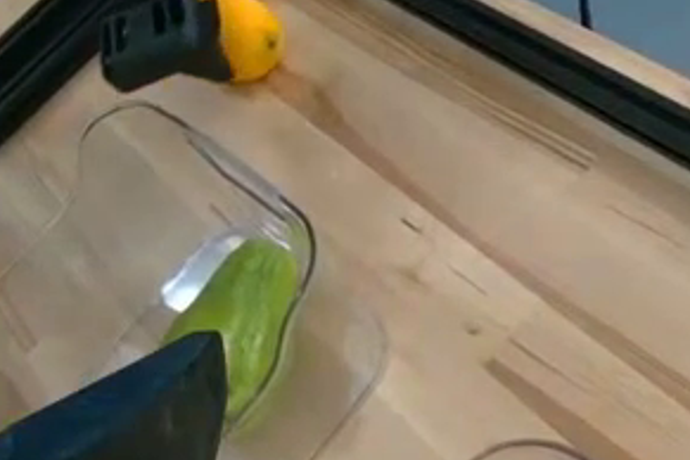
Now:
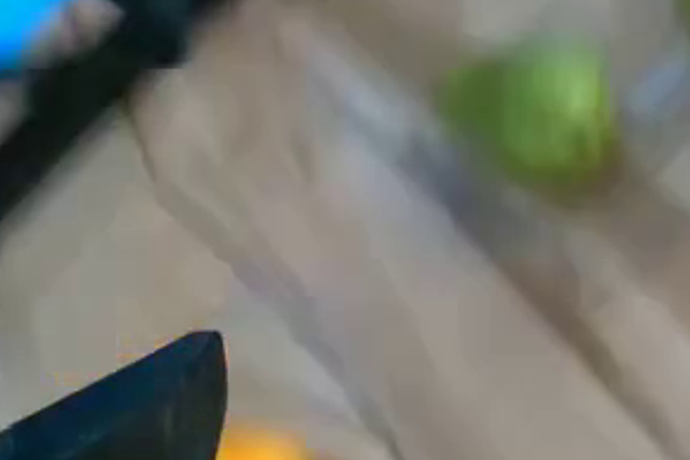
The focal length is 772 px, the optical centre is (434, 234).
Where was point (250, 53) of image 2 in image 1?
out of view
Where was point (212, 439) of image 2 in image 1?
on the gripper
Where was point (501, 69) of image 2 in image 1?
out of view
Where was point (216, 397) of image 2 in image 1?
on the gripper
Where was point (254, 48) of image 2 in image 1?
out of view
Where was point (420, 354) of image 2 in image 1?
out of view
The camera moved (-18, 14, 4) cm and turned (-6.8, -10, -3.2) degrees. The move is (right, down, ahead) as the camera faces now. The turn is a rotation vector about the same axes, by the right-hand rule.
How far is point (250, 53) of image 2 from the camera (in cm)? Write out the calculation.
In image 1: out of view, so can't triangulate
Depth ≈ 54.2 cm
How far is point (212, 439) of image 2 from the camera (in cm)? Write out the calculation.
In image 1: it moves with the camera, so can't triangulate
Depth ≈ 10.1 cm
